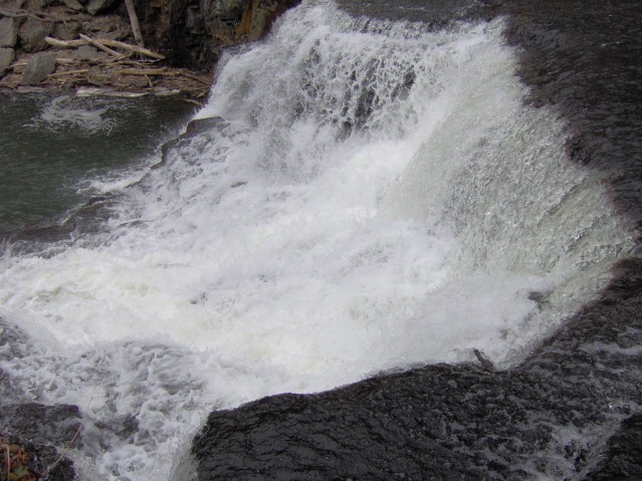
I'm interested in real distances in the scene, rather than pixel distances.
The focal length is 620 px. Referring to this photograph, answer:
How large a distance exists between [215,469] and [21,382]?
2396 millimetres

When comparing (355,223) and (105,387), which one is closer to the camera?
(105,387)

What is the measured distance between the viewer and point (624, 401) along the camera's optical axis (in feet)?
9.93

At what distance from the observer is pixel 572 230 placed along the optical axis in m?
4.49

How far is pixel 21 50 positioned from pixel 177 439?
399 inches

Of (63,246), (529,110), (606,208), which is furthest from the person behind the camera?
(63,246)

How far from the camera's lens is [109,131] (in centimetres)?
952

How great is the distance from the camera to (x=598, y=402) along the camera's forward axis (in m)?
3.04

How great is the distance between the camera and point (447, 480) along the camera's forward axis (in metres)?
2.82

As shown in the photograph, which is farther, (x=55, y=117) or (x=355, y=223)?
(x=55, y=117)

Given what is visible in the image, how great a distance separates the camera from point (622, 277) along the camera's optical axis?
3.78 m

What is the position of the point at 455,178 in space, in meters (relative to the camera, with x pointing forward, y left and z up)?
(5.82, -1.27, 0.59)

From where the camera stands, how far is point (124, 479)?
379 cm

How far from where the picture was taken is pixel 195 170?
26.3ft

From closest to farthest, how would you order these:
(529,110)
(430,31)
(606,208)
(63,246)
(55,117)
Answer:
(606,208), (529,110), (63,246), (430,31), (55,117)

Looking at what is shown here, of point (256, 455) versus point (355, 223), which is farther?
point (355, 223)

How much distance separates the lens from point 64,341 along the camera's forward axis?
5168mm

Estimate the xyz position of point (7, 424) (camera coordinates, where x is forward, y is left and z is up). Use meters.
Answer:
(4.20, 2.14, -1.25)

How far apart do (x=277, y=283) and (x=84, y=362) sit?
1.78 meters

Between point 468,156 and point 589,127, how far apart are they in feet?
3.68

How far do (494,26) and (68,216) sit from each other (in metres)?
5.56

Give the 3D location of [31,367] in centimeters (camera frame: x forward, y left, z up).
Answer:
(486, 228, -100)

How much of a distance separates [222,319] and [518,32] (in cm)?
462
